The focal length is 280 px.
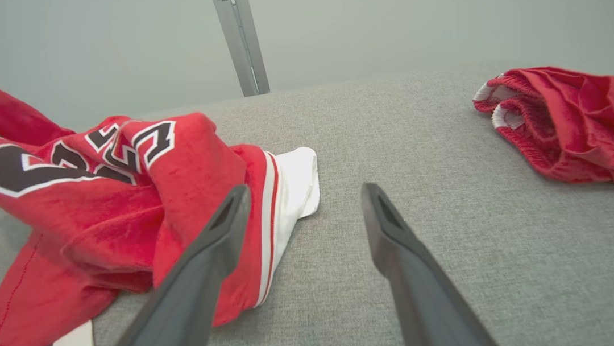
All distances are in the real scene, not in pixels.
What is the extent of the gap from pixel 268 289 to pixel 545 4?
0.82 m

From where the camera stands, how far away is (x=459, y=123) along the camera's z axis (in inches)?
10.75

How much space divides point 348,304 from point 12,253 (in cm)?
28.2

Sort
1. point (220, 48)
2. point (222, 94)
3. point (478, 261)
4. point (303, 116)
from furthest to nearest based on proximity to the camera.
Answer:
1. point (222, 94)
2. point (220, 48)
3. point (303, 116)
4. point (478, 261)

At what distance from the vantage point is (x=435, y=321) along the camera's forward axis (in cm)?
6.3

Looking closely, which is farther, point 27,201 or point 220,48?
point 220,48

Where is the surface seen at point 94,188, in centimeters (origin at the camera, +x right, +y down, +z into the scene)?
(-11.6, 0.9, 14.6)

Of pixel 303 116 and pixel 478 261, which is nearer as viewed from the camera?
pixel 478 261

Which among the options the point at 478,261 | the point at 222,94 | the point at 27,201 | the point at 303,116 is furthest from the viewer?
the point at 222,94

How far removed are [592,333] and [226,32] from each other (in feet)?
2.37

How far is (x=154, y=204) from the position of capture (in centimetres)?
15.7

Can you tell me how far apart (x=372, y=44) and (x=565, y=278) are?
62.1 centimetres

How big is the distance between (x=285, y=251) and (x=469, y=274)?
11.1 cm

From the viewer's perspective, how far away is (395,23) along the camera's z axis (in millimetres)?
629

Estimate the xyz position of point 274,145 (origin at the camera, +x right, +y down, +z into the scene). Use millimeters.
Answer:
(-33, -28, 283)

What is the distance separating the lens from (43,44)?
2.077ft

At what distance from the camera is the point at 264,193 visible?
173 mm

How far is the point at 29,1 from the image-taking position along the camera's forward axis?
1.884 ft

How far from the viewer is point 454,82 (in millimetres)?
349

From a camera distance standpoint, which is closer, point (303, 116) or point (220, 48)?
point (303, 116)

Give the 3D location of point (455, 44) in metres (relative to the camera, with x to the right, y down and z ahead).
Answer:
(0.346, -0.299, 0.657)

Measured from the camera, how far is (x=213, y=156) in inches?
5.54

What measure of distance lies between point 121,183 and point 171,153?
1.82 inches
